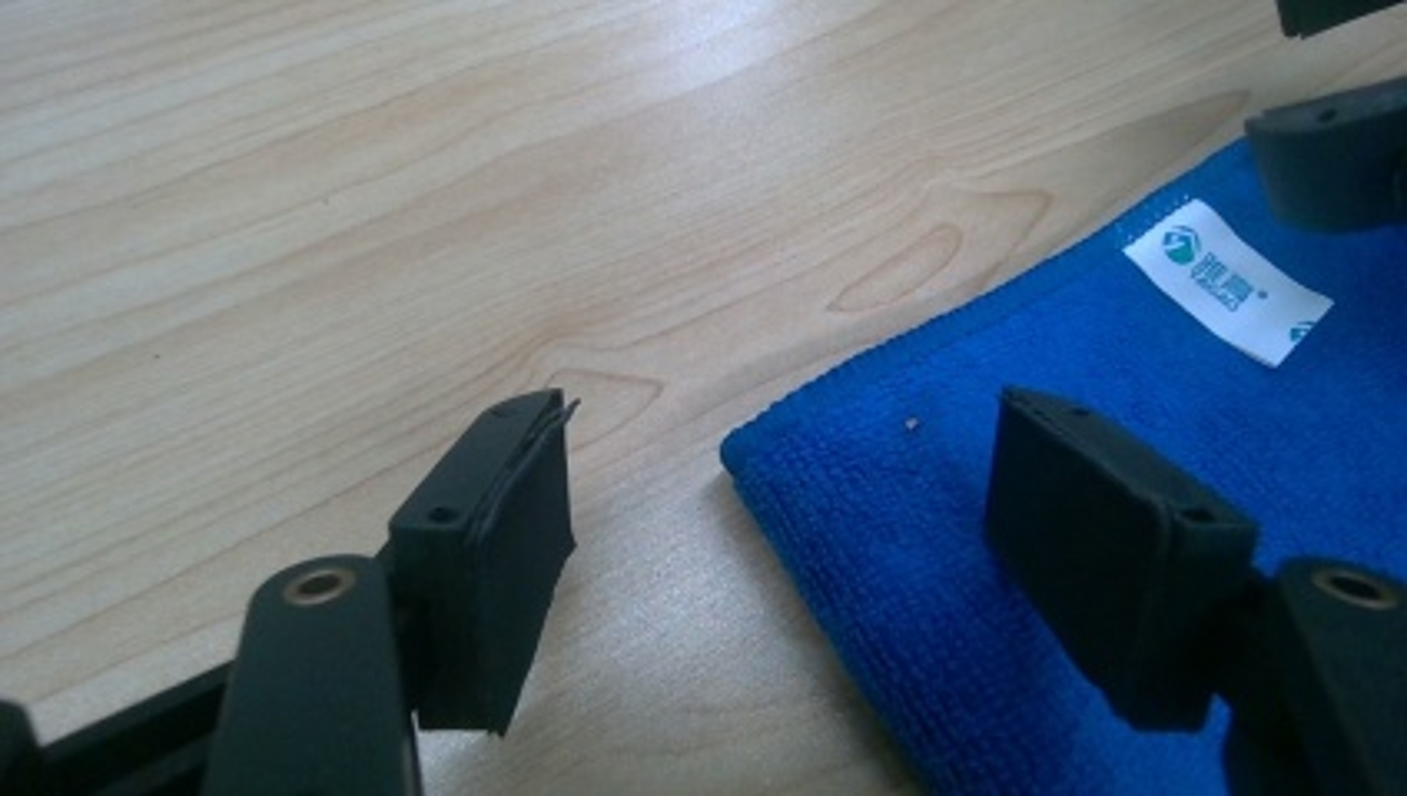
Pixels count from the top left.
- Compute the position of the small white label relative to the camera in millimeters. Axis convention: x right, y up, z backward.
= (102, 25, -143)
